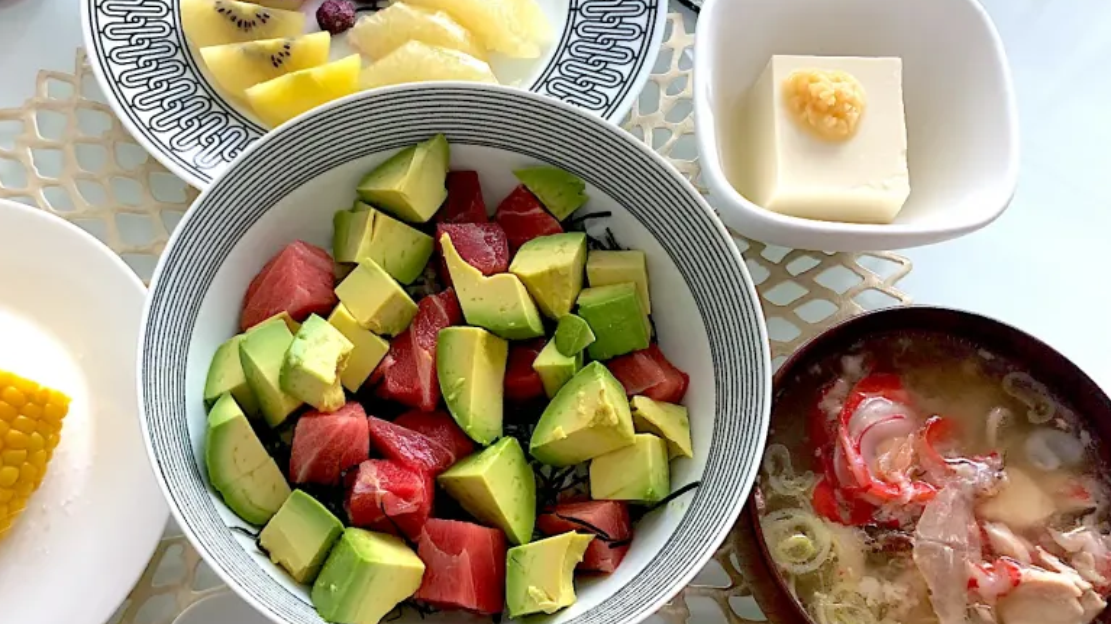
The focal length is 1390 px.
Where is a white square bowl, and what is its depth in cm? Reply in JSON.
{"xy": [930, 94], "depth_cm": 46.6}
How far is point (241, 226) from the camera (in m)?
0.397
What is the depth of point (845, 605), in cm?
39.2
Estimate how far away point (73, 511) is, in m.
0.416
